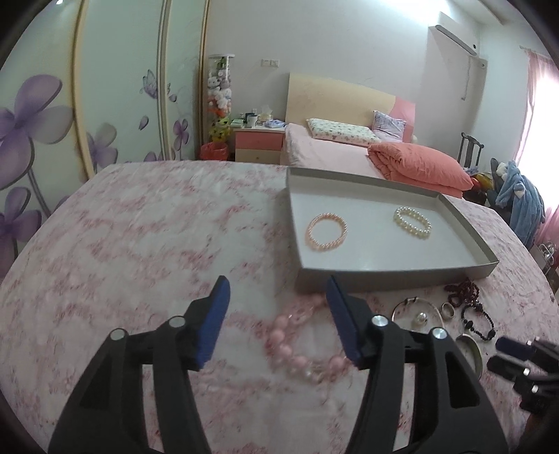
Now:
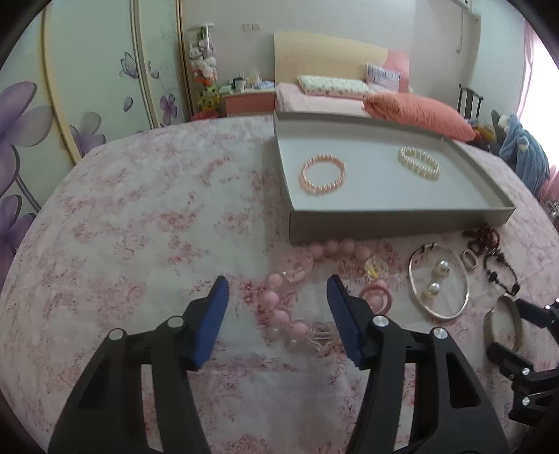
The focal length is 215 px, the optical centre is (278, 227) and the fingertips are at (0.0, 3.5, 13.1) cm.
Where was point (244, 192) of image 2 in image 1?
[257, 242]
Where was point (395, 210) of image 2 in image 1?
[384, 272]
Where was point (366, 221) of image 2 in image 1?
[359, 279]
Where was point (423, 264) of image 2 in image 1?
[405, 315]
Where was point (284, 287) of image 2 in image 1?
[289, 328]
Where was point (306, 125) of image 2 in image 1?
[315, 183]
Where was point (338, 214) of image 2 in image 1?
[337, 274]
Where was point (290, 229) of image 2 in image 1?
[297, 281]
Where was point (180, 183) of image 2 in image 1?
[199, 224]
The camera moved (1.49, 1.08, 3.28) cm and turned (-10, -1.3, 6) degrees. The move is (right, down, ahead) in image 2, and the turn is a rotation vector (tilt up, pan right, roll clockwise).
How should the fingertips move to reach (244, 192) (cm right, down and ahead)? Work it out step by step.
In image 1: (257, 242)
Lens distortion: small
Without the rotation = (257, 242) rotated by (10, 1.3, -6) degrees = (262, 206)
Parallax in x = 262 - 244 = 18 px
Pixels from centre = 262 - 278 = -16 px
Depth = (focal length × move right - pixels from centre × move ahead) / parallax = (215 × 1.49 - (-16) × 3.28) / 18 = (320.35 - (-52.48)) / 18 = 372.83 / 18 = 20.7 cm
Right of the camera ≈ -3.4 cm
Down from the camera ≈ -3.5 cm
Offset = (right, down, depth) - fingertips = (-3.4, -3.5, 20.7) - (0.0, 3.5, 13.1) = (-3.4, -7.0, 7.6) cm
Between the fingers? no
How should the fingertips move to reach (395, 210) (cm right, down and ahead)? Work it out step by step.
In image 1: (384, 272)
Lens distortion: too large to triangulate
Depth by eye ≈ 13.8 cm
Right of the camera ≈ 8.4 cm
Down from the camera ≈ -1.2 cm
Offset = (right, down, depth) - fingertips = (8.4, -1.2, 13.8) - (0.0, 3.5, 13.1) = (8.4, -4.7, 0.7) cm
Between the fingers? no
